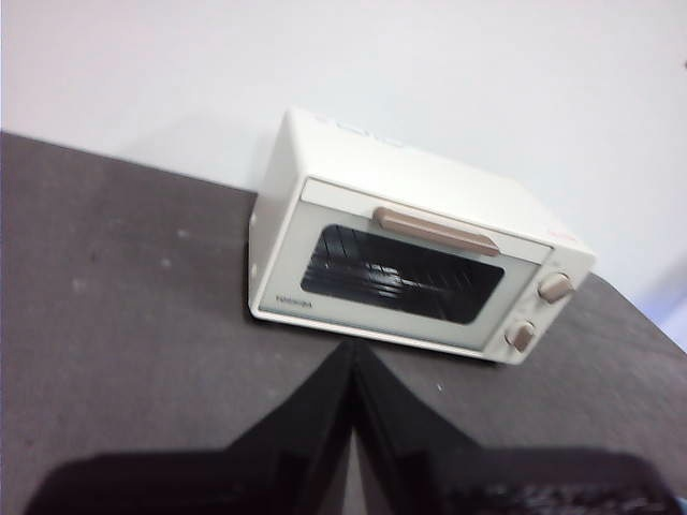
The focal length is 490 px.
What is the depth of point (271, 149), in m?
0.79
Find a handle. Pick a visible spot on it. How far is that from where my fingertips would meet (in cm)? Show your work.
Where the fingertips would meet: at (355, 375), depth ≈ 12.3 cm
Handle: at (402, 224), depth ≈ 45.6 cm
Forward = object depth - fingertip depth = 45.6 - 12.3 = 33.3 cm
Right of the fingertips ≈ 4.6 cm
Down from the fingertips ≈ -6.1 cm
Total distance = √(forward² + right² + down²) = √(33.3² + 4.6² + (-6.1)²) = 34.2 cm
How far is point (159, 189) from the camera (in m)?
0.72
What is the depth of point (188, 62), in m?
0.69
